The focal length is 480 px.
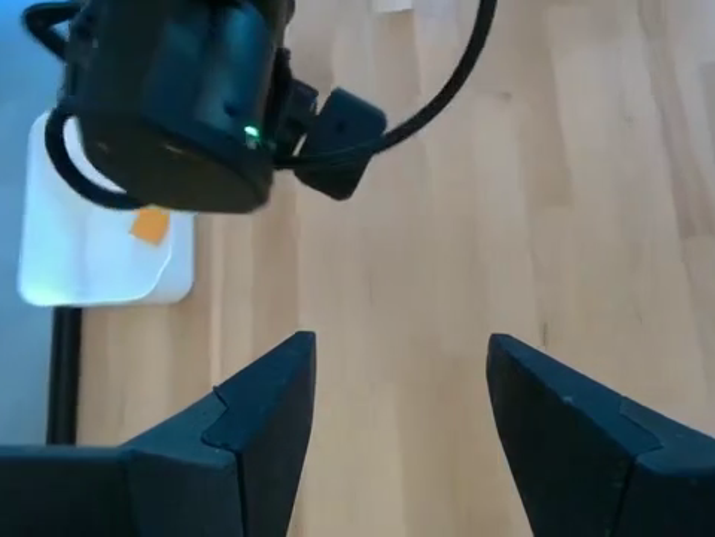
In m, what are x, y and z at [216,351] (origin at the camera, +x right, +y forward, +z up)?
(-0.146, 0.500, -0.086)

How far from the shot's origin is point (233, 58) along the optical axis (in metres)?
0.167

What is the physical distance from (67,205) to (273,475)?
55.1 centimetres

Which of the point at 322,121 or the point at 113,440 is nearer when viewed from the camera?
the point at 322,121

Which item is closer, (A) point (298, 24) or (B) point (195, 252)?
(B) point (195, 252)

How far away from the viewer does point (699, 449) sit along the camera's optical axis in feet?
0.195

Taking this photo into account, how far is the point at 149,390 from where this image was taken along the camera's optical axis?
0.500 metres

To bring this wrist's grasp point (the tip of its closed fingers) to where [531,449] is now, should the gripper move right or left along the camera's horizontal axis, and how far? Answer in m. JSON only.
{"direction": "right", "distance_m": 0.020}

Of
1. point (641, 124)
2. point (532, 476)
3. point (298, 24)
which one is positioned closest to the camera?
point (532, 476)

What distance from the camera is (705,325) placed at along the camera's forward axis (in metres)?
0.445

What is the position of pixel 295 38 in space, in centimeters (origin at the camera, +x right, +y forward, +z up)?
(-7.2, 56.3, 26.8)

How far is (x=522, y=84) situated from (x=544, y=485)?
20.28 inches

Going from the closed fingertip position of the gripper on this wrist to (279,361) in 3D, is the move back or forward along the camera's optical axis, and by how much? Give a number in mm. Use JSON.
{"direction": "back", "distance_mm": 21}

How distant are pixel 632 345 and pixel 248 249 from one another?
393 mm

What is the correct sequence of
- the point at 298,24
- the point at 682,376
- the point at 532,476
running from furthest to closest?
1. the point at 298,24
2. the point at 682,376
3. the point at 532,476

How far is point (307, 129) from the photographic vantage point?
29.0 cm

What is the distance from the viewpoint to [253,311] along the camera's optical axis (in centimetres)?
50.4

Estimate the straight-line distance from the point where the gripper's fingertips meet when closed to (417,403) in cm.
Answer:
37.4

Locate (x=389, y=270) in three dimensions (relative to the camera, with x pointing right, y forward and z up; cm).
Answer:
(3.2, 49.4, -0.2)

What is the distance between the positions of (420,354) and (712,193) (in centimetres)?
32.8

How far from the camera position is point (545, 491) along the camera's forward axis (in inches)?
3.14

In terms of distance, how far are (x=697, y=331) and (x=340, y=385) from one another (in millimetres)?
341

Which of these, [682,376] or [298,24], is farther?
[298,24]

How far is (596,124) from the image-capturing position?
0.497 meters

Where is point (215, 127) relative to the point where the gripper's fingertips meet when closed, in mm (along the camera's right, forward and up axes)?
(-59, 57, 69)

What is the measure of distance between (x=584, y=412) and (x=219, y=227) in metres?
0.498

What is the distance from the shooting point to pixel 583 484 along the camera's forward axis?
6.8 centimetres
